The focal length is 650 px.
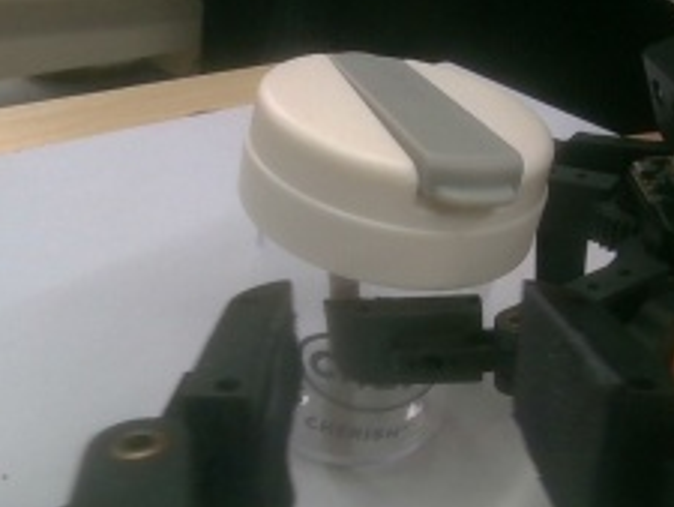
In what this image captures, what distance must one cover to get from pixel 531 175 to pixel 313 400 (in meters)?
0.095

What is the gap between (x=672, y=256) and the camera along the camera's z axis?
0.158 meters

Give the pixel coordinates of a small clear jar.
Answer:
(360, 421)

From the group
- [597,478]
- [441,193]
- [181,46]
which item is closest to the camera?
[597,478]

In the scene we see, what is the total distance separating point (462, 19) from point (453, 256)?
95.4 centimetres

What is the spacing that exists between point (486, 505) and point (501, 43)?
86.6 cm

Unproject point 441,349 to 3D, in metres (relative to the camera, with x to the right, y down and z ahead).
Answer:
(0.026, 0.024, 0.157)

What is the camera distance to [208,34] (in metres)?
1.645

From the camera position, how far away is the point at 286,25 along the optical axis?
56.37 inches

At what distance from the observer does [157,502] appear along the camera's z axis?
2.38 inches

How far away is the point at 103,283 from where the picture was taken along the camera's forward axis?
0.891ft

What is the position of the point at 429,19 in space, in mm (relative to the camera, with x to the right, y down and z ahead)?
(152, -379, 1082)

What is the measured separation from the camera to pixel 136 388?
8.96 inches

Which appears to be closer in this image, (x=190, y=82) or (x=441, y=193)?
(x=441, y=193)

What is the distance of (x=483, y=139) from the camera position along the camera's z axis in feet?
0.503

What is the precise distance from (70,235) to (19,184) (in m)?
0.052

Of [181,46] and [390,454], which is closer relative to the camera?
[390,454]

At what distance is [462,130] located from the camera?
15.5cm
